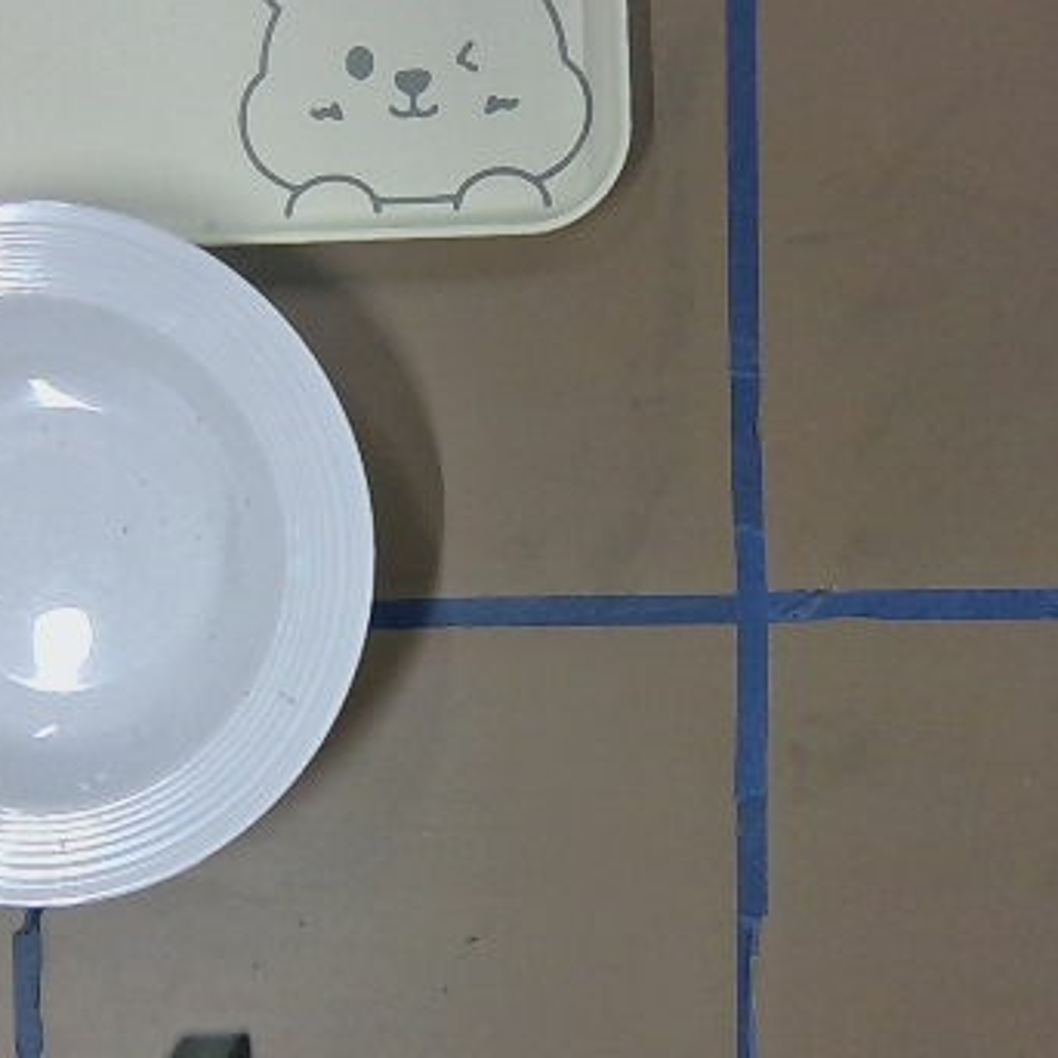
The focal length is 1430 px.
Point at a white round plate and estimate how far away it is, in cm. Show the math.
Pixel: (26, 556)
Edges: (27, 205), (27, 905)
Span in the image = 905 - 205 = 700 px
Real span ~ 22.2 cm
Distance from the camera = focal length * real span / span in the image = 1430 * 22.2 / 700 = 45.4 cm
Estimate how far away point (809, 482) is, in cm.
46.8
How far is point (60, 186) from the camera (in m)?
0.48
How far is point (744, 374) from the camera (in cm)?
46.9
